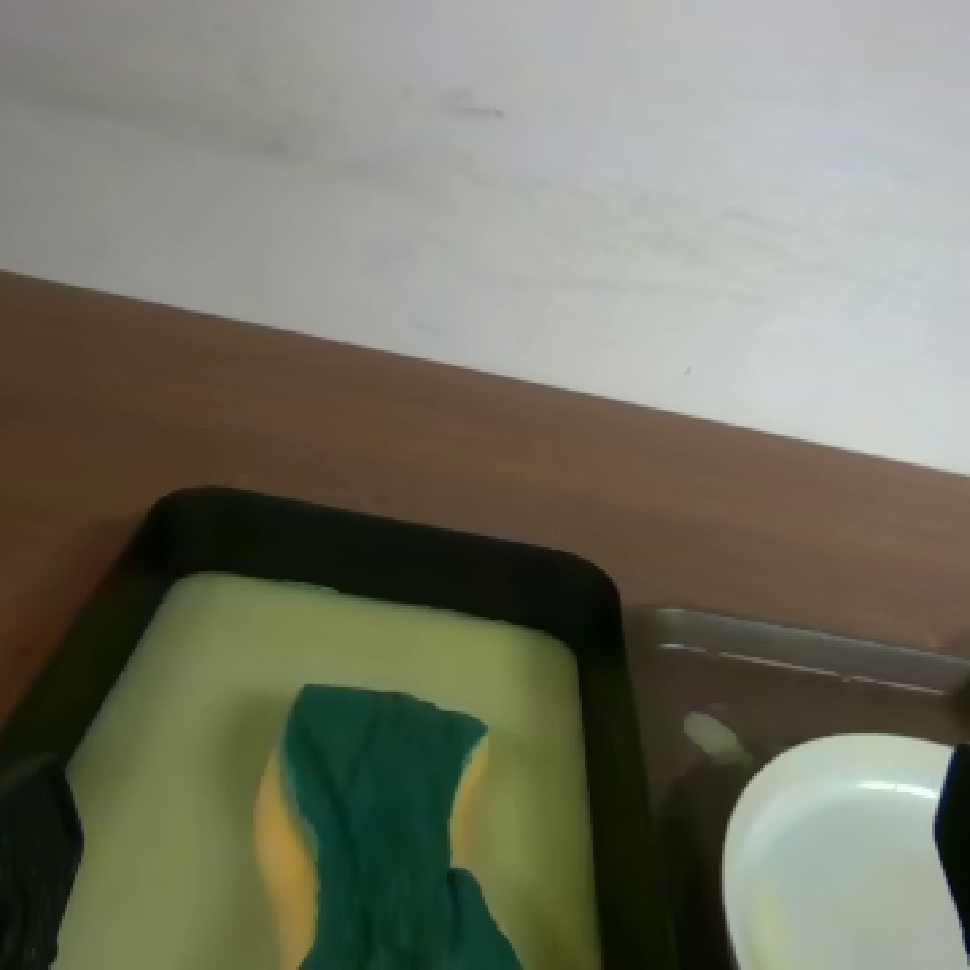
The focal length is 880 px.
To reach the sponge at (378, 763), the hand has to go left.
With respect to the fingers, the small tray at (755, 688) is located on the right.
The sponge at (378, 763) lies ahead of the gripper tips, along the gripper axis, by 13.3 cm.
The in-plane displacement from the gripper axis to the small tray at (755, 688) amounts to 10.8 cm right and 18.0 cm down.
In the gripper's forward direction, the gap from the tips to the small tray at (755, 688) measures 24.0 cm.
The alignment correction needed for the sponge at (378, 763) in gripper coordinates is 4.1 cm left and 12.2 cm down.
